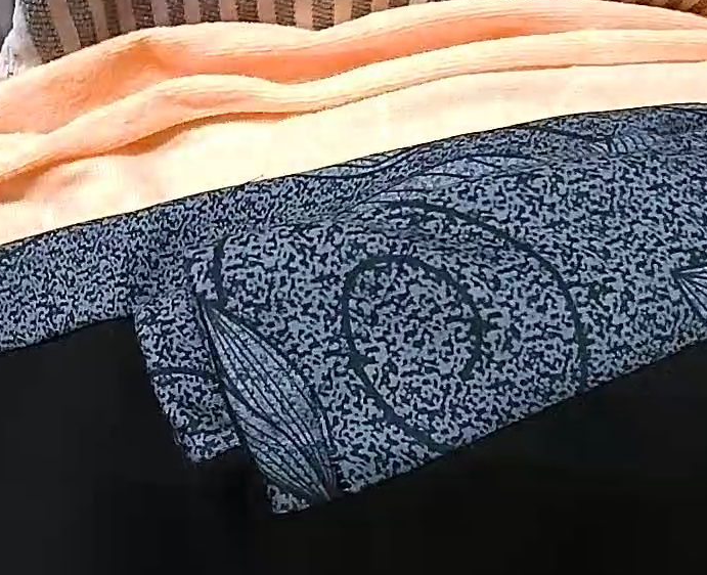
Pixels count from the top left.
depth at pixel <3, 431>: 14 cm
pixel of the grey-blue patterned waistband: <471, 303>
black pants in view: yes
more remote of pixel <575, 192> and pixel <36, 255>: pixel <36, 255>
